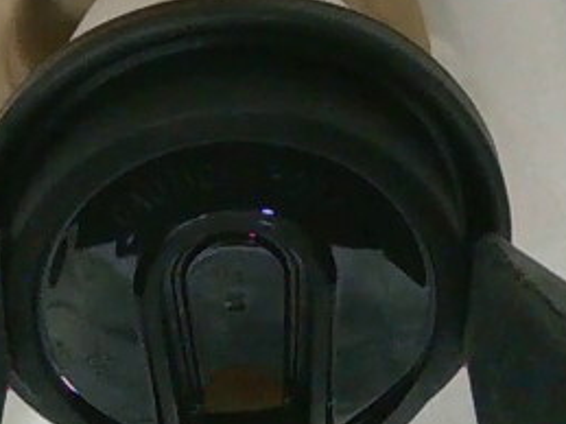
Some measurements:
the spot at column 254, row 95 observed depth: 131 mm
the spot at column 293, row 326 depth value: 143 mm
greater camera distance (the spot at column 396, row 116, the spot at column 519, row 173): the spot at column 519, row 173
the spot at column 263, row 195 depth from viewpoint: 135 mm
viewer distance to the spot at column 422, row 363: 146 mm
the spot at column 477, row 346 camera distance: 138 mm
